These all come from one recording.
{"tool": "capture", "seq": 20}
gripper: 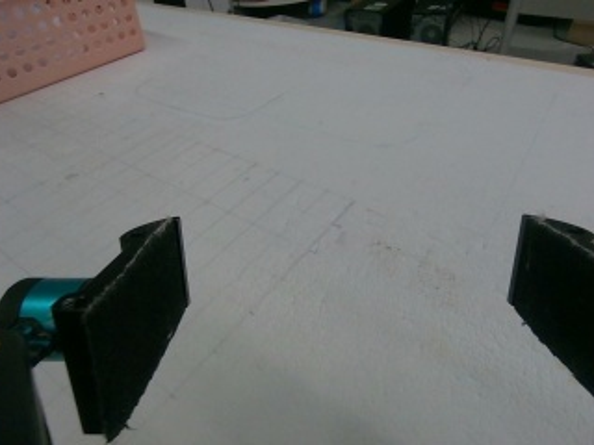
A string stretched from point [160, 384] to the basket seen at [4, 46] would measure thirty-eight centimetres.
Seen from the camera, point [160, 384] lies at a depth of sixteen centimetres.
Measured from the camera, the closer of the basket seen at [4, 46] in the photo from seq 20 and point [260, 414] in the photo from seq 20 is point [260, 414] in the photo from seq 20.
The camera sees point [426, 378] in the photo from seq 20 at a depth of sixteen centimetres.
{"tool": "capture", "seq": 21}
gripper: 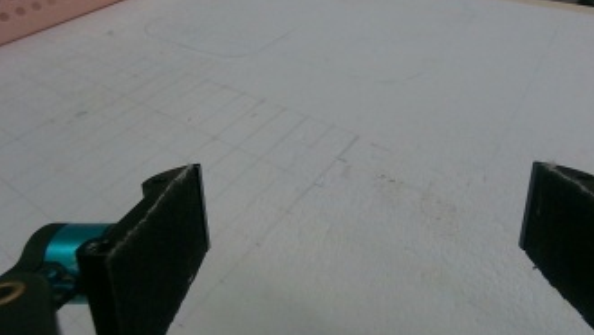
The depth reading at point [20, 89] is thirty-three centimetres.
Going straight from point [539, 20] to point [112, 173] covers thirty-seven centimetres.
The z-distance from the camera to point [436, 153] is twenty-two centimetres.
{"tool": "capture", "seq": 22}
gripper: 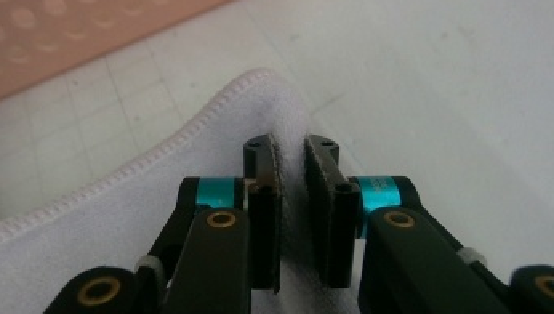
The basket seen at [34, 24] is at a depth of fifteen centimetres.
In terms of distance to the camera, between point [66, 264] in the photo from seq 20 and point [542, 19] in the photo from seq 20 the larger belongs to point [542, 19] in the photo from seq 20.
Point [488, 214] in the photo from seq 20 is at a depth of twenty-two centimetres.
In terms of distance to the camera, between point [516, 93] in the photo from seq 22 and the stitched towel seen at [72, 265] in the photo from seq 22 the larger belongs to point [516, 93] in the photo from seq 22.
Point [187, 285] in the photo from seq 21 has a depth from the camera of nine centimetres.
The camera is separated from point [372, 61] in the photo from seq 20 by forty-one centimetres.
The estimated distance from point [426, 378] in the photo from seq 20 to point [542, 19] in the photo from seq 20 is two hundred seventy-four centimetres.
